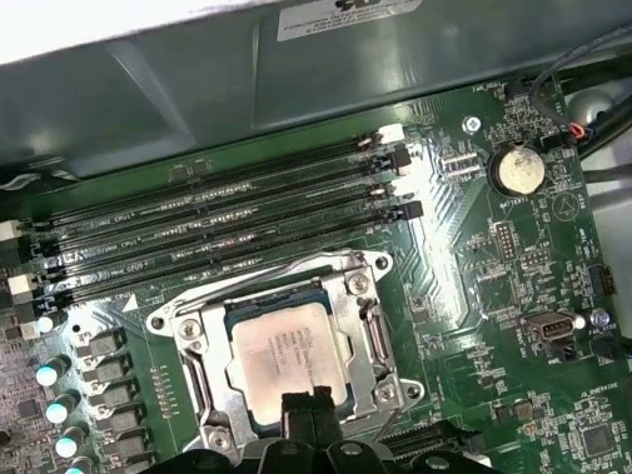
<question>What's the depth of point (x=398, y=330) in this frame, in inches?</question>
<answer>8.4 inches</answer>
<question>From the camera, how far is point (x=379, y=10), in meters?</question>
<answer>0.100 meters</answer>
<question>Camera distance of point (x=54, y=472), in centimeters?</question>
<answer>19.4 centimeters</answer>
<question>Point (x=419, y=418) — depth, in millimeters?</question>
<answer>215 millimeters</answer>
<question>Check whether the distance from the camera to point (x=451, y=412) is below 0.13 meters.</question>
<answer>no</answer>
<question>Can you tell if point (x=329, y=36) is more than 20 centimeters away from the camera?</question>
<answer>no</answer>
